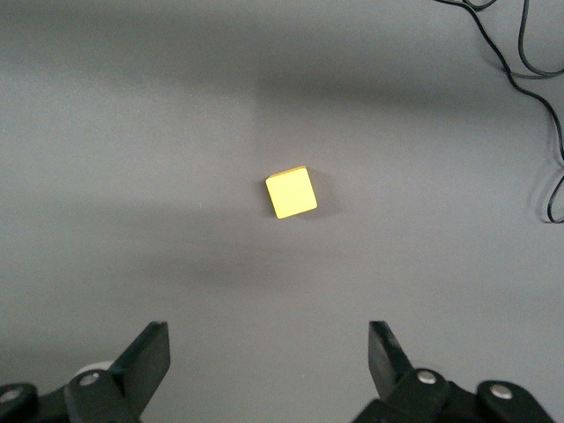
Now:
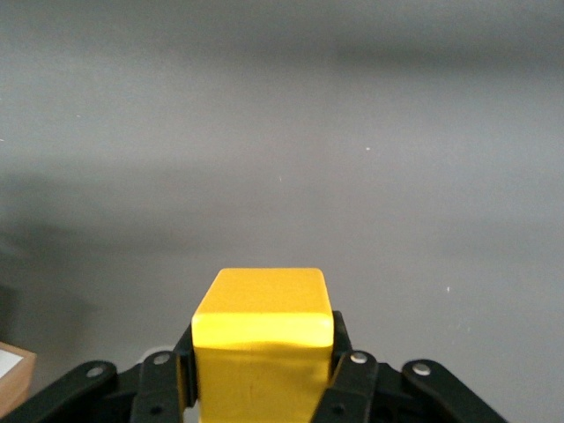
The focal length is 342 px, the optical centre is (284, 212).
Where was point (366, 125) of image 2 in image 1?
[285, 156]
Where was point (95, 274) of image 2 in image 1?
[2, 295]
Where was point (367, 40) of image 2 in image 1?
[286, 72]
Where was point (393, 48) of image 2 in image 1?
[312, 82]
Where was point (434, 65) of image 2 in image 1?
[354, 101]
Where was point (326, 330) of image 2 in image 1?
moved
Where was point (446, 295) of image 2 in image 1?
hidden
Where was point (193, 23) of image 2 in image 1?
[117, 47]
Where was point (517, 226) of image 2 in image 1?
[447, 273]
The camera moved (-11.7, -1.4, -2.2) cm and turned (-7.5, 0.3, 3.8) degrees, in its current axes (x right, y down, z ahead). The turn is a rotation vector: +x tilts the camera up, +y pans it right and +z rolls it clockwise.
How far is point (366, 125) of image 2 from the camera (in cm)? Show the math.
Match in image 1: (285, 156)
Lens distortion: small
Corrected for the turn = (285, 156) rotated by (7.5, -0.3, -3.8) degrees = (278, 109)
Parallax in x = 278 - 366 = -88 px
Pixels from centre = 278 - 284 = -6 px
Depth = (focal length × move right - pixels from centre × move ahead) / parallax = (342 × (-11.7) - (-6) × (-2.2)) / (-88) = (-4001.4 - 13.2) / (-88) = -4014.6 / (-88) = 45.6 cm
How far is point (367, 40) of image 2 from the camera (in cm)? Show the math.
Match in image 1: (286, 72)
Lens distortion: small
Corrected for the turn = (286, 72) rotated by (7.5, -0.3, -3.8) degrees = (273, 17)
Parallax in x = 273 - 367 = -94 px
Pixels from centre = 273 - 284 = -11 px
Depth = (focal length × move right - pixels from centre × move ahead) / parallax = (342 × (-11.7) - (-11) × (-2.2)) / (-94) = (-4001.4 - 24.2) / (-94) = -4025.6 / (-94) = 42.8 cm
